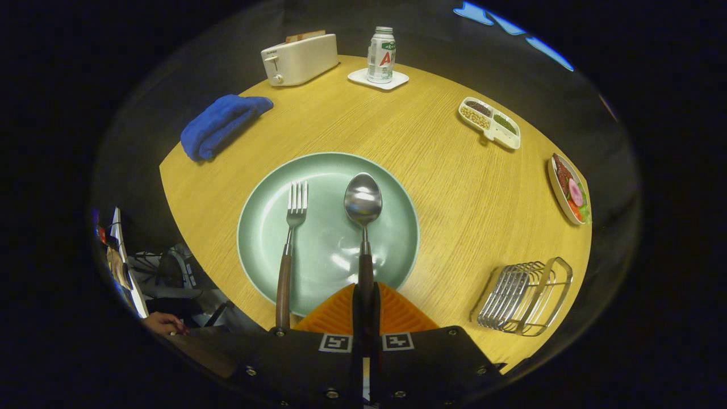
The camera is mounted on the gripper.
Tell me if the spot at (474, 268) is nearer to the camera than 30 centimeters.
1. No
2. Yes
2
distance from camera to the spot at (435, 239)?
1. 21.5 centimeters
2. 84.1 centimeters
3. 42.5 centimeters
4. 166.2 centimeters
1
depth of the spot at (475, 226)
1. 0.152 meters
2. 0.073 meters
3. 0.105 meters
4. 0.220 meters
4
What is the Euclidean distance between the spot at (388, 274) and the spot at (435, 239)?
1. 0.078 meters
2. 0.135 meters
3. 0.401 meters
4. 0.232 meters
1
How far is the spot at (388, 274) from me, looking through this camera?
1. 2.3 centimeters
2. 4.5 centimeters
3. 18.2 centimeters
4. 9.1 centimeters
3
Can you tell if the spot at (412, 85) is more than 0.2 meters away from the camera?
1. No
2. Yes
2
